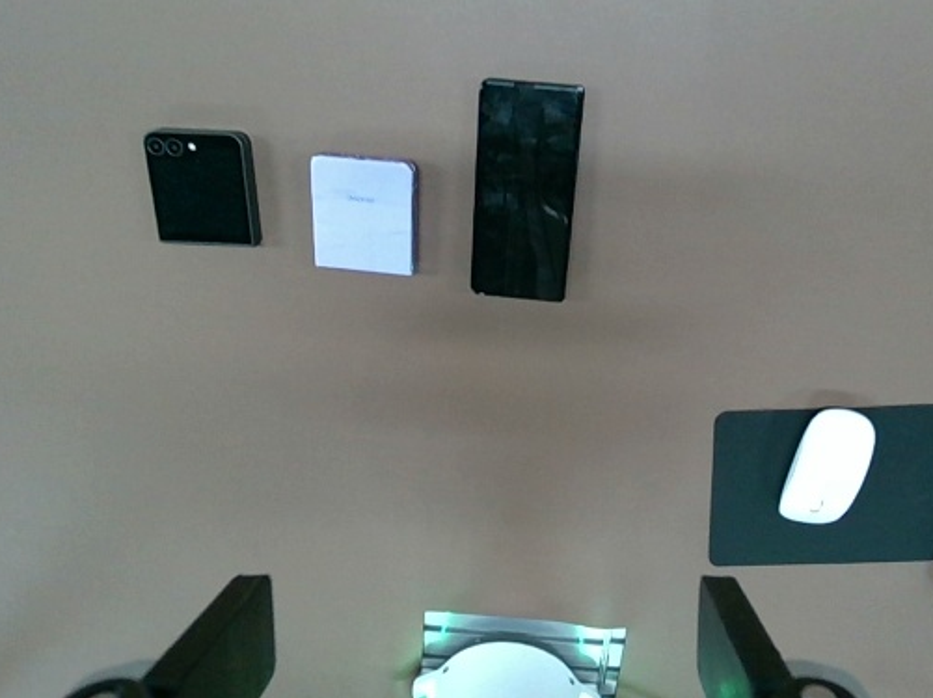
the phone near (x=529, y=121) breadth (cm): 7.1
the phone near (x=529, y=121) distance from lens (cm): 49.9
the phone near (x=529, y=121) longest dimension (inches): 6.1
